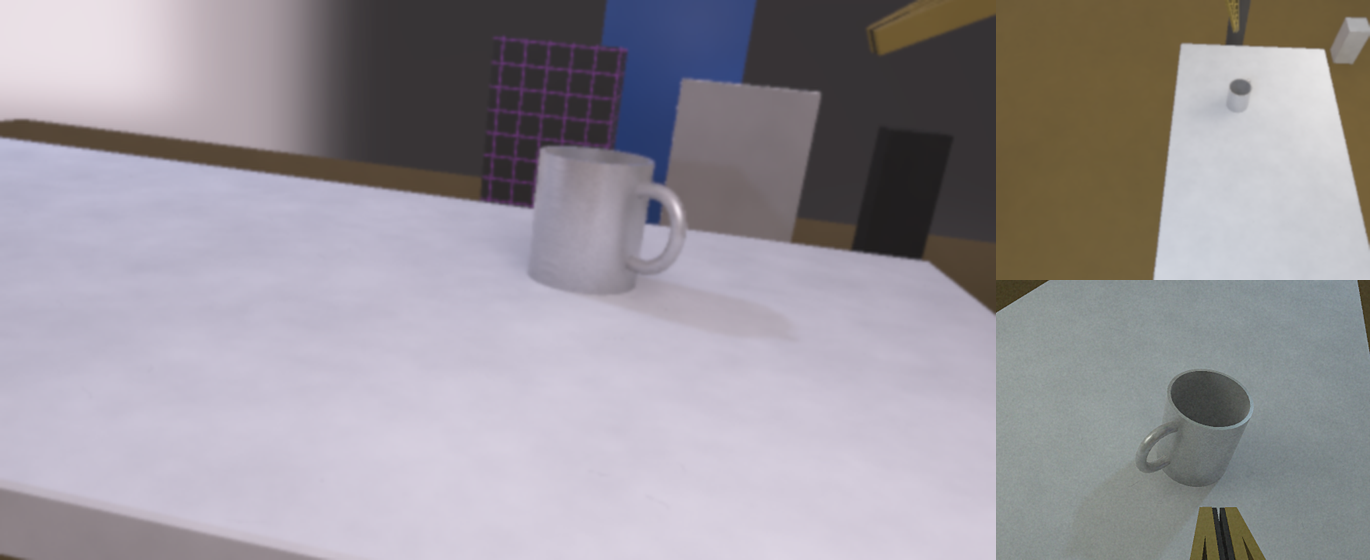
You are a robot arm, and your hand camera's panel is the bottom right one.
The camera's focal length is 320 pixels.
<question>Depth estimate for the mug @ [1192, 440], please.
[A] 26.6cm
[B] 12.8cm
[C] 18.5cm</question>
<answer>A</answer>
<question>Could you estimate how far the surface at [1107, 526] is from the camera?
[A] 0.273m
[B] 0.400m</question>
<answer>A</answer>
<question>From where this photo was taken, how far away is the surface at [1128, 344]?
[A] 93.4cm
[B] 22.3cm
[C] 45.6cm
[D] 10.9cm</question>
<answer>C</answer>
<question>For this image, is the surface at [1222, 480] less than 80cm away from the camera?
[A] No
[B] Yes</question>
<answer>B</answer>
